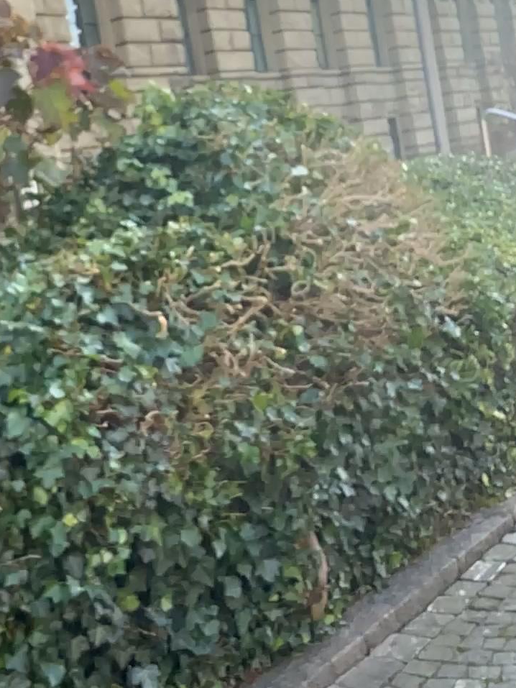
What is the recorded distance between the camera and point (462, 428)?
16.4ft

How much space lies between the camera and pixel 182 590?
11.5 ft

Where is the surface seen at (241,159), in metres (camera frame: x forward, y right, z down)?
(4.39, -0.06, -0.71)

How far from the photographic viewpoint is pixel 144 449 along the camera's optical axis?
3.35 metres

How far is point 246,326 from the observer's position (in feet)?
12.8

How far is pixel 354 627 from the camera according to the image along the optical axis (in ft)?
13.2

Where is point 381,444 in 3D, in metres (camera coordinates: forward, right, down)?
(4.33, 0.45, 0.36)

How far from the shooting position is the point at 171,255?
3.69 metres

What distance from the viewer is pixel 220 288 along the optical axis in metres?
3.76

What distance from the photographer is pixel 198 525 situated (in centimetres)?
353

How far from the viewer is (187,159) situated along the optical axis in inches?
176

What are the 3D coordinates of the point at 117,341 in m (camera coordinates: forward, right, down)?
(3.43, -0.42, 0.00)
